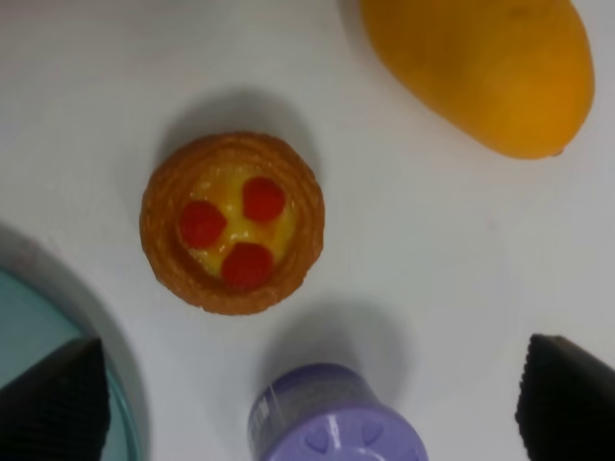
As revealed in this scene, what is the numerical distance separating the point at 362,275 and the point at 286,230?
53mm

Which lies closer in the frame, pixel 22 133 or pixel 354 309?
pixel 22 133

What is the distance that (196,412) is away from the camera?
0.251 meters

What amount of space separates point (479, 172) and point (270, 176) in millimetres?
105

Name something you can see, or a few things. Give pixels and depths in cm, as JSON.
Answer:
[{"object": "tart", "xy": [231, 222], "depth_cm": 21.7}]

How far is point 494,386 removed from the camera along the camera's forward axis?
29.3 cm

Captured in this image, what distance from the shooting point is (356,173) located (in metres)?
0.249

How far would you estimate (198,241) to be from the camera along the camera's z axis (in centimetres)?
21.5

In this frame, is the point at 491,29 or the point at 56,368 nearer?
the point at 56,368

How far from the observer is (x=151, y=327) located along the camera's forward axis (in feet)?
0.780

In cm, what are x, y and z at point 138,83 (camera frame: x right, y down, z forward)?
(-6.2, -5.7, 21.9)

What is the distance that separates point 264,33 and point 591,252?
0.629 feet

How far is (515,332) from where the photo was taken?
0.949ft

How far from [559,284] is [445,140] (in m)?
0.098

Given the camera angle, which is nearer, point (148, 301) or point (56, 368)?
point (56, 368)

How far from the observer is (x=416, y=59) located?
209mm

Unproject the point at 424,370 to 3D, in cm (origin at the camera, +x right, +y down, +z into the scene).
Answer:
(5.7, 6.5, 28.0)

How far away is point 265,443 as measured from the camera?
22.4 centimetres
